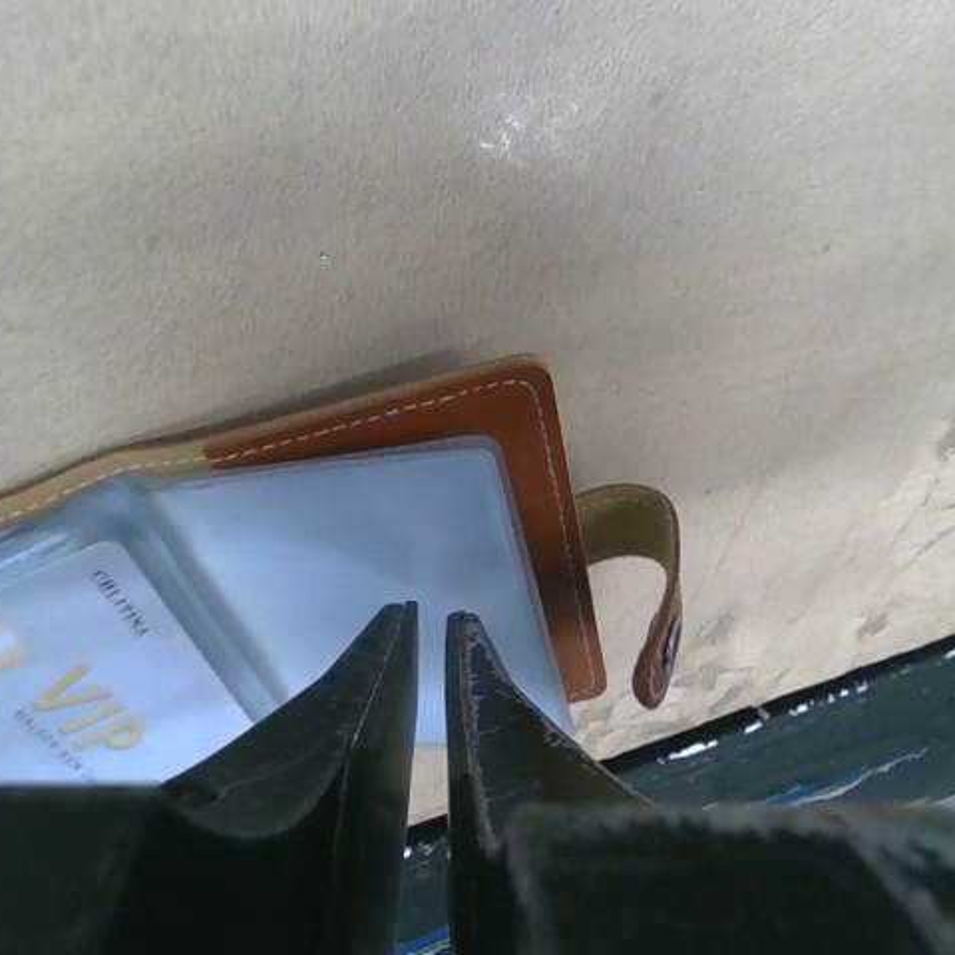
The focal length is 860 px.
sensor-to-card holder seen at (162, 496) distance: 141 mm
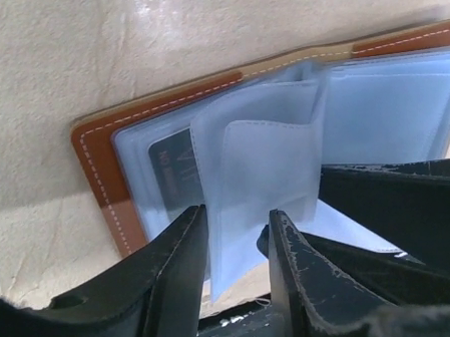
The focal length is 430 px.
sensor-to-dark VIP card seen at (169, 152) distance: 150 mm
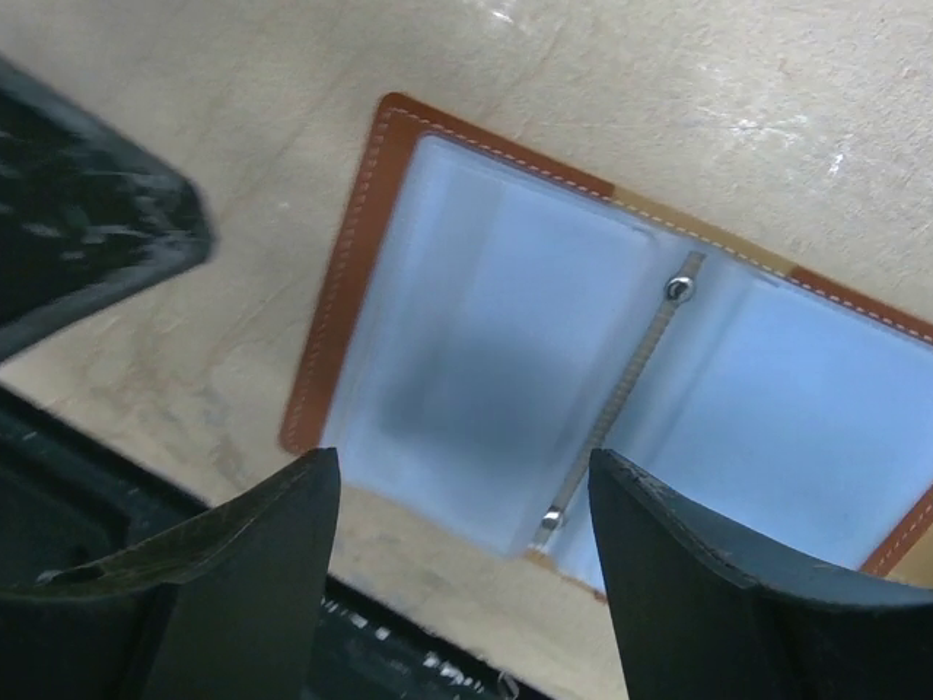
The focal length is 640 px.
sensor-to-card holder seen at (805, 407) distance: 146 mm
